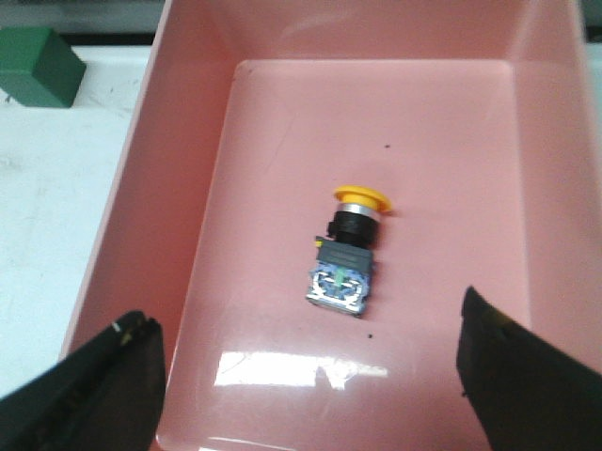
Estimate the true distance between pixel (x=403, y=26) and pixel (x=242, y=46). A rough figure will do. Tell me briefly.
About 5 inches.

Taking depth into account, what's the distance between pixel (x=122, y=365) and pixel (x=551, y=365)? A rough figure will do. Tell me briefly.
roughly 3 inches

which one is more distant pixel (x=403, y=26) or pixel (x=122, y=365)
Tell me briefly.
Pixel (x=403, y=26).

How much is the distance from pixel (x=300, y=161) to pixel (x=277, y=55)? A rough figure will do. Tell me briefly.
About 4 inches, straight-line.

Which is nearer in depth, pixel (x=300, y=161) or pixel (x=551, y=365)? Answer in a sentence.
Pixel (x=551, y=365) is closest.

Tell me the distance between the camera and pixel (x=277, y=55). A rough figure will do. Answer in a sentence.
I'd estimate 15 inches.

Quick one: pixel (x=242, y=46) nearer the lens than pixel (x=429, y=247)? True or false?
False.

